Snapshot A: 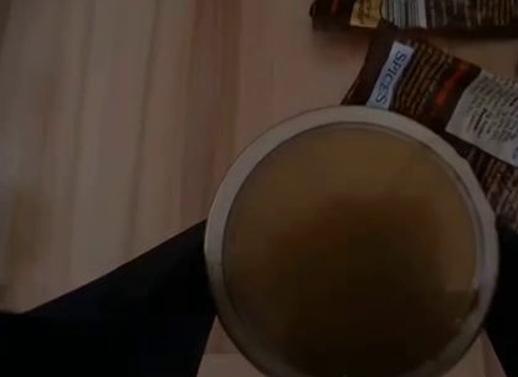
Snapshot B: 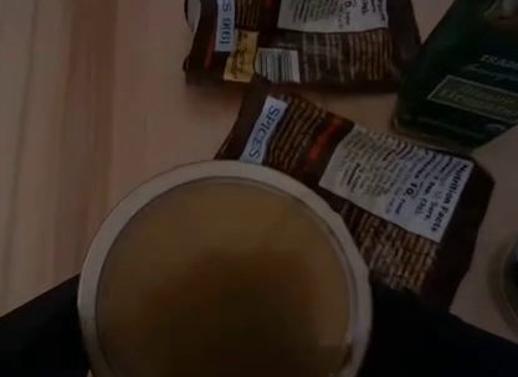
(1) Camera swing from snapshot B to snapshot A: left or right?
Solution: left
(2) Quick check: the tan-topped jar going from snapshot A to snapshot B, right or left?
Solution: left
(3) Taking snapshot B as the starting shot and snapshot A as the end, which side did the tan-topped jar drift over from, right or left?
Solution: left
